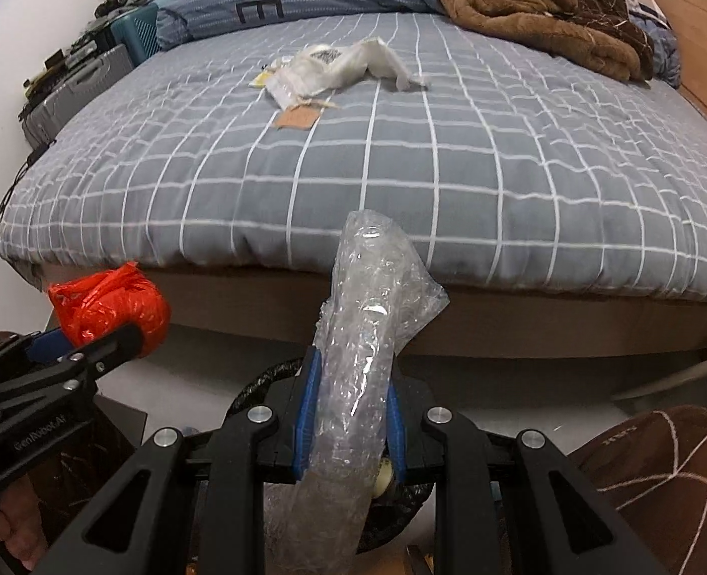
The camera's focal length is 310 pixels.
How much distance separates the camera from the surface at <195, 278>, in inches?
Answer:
The camera is 12.3 in from the surface at <195, 278>.
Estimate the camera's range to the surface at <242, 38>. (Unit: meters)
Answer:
0.618 m.
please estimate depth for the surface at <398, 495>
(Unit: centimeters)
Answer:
It's roughly 32.2 cm from the lens.
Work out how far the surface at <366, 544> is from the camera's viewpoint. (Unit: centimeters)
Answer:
28.1 cm from the camera.
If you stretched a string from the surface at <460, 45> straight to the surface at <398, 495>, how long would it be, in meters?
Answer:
It's about 0.704 m.
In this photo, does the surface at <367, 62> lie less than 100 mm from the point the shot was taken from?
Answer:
nope
